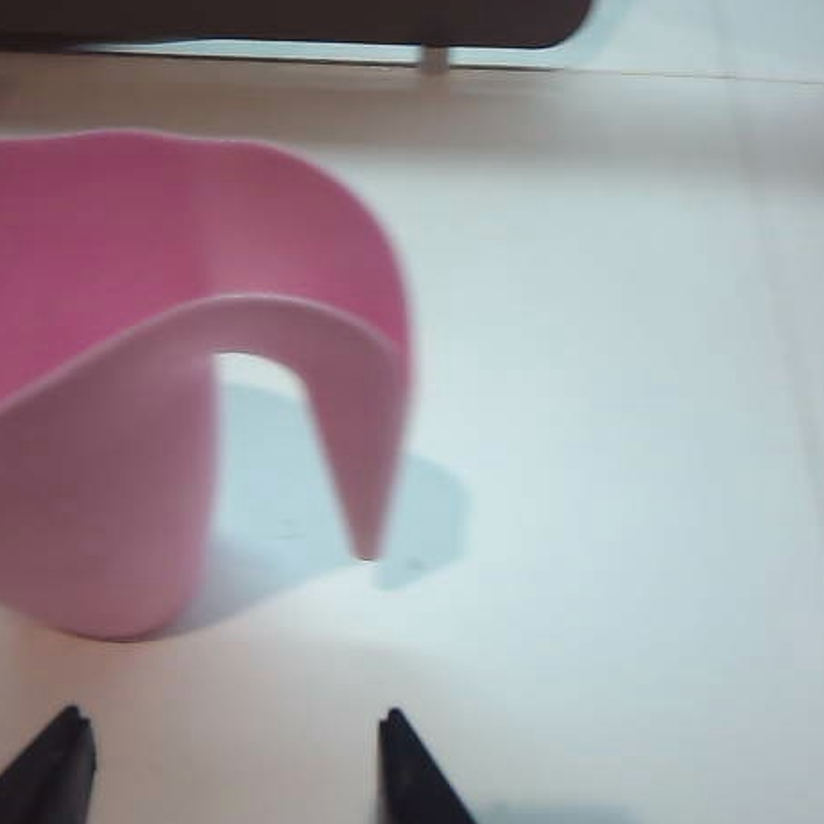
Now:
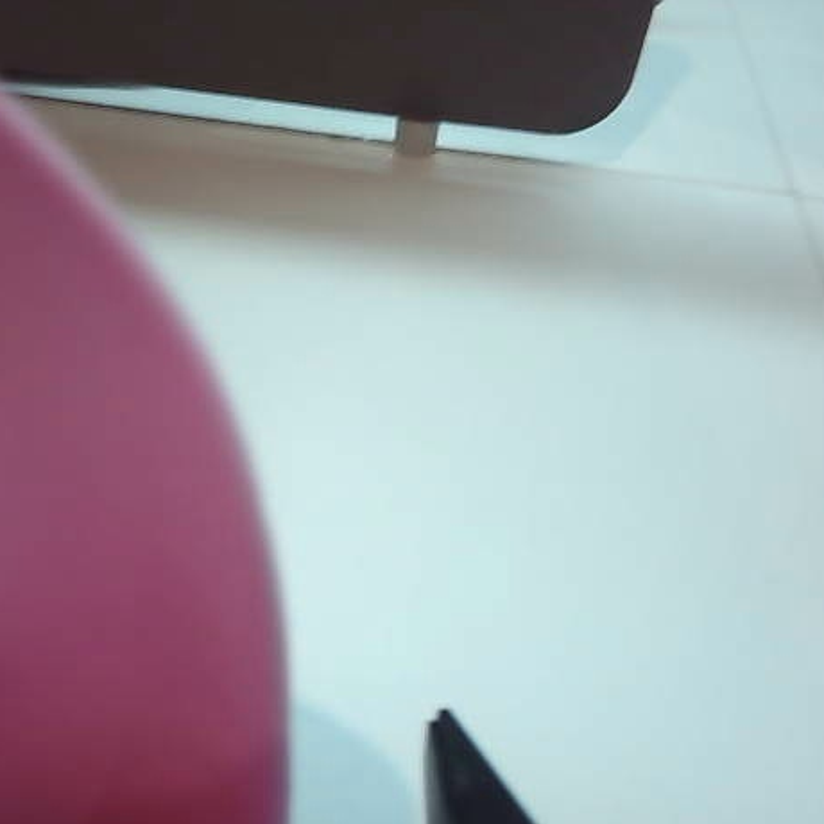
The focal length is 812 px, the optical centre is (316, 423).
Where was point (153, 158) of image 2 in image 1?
[235, 97]
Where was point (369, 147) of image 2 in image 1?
[399, 71]
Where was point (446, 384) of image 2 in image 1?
[466, 249]
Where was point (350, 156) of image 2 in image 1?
[384, 80]
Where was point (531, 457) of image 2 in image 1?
[524, 293]
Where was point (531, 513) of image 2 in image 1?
[524, 327]
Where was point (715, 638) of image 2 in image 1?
[637, 390]
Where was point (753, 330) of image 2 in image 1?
[685, 191]
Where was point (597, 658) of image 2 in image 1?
[563, 406]
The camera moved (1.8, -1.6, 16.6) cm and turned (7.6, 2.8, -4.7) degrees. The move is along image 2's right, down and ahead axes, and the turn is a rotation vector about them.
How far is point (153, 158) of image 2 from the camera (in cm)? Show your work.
In image 1: (235, 97)
Lens distortion: small
With the camera's turn undone = (235, 97) rotated by (-7.6, -2.8, 4.7) degrees = (221, 208)
Parallax in x = 221 − 153 = 68 px
Pixels from centre = 221 − 316 = -95 px
Depth = (focal length × move right − pixels from centre × move ahead) / parallax = (812 × 1.8 − (-95) × 16.6) / 68 = (1461.6 − (-1577)) / 68 = 3038.6 / 68 = 44.7 cm
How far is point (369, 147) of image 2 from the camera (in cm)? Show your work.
In image 1: (399, 71)
Lens distortion: small
With the camera's turn undone = (399, 71) rotated by (-7.6, -2.8, 4.7) degrees = (379, 200)
Parallax in y = 200 − 147 = 53 px
Pixels from centre = 200 − 423 = -223 px
Depth = (focal length × move down − pixels from centre × move ahead) / parallax = (812 × (-1.6) − (-223) × 16.6) / 53 = (-1299.2 − (-3701.8)) / 53 = 2402.6 / 53 = 45.3 cm
